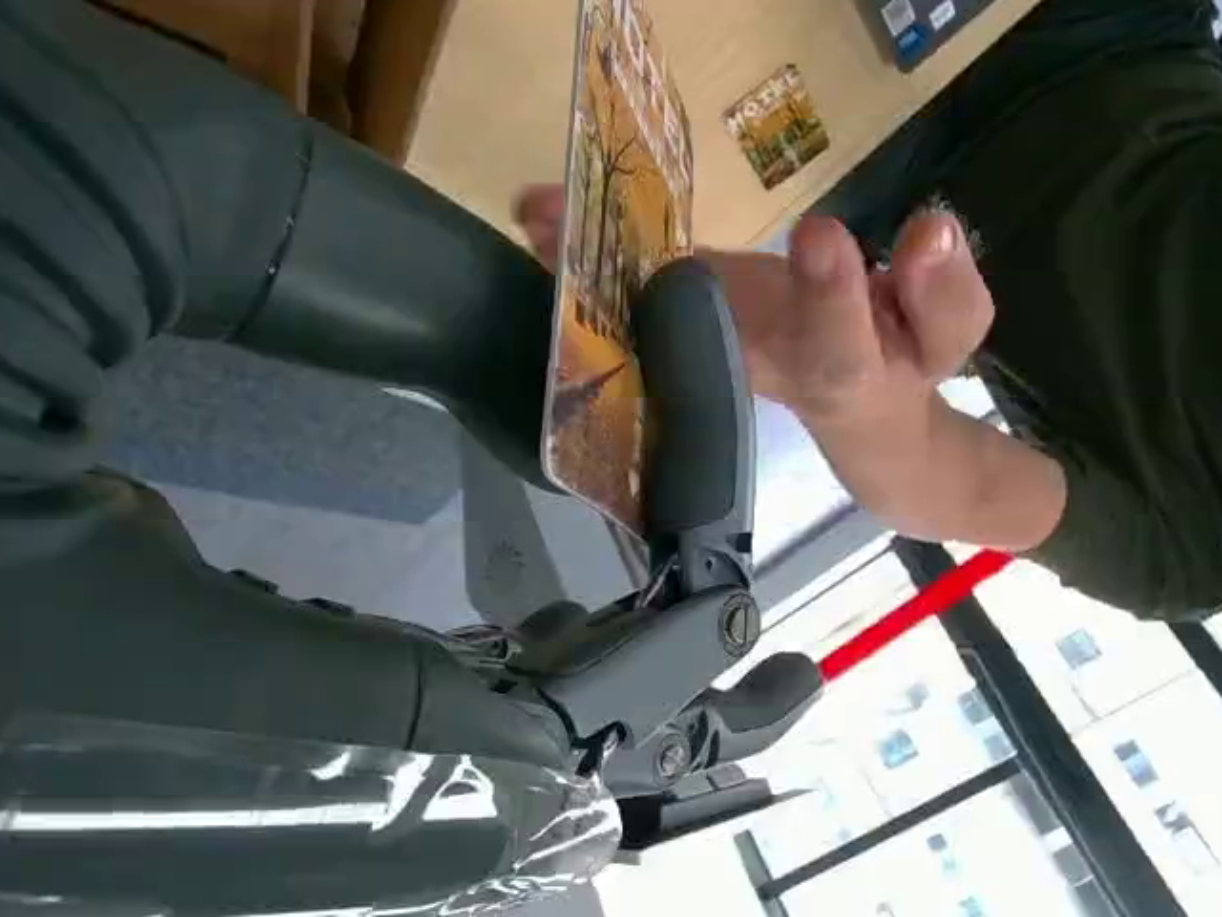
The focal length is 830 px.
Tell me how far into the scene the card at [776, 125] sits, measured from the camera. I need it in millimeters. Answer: 535 millimeters.
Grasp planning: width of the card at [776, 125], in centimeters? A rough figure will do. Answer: 5 centimeters.
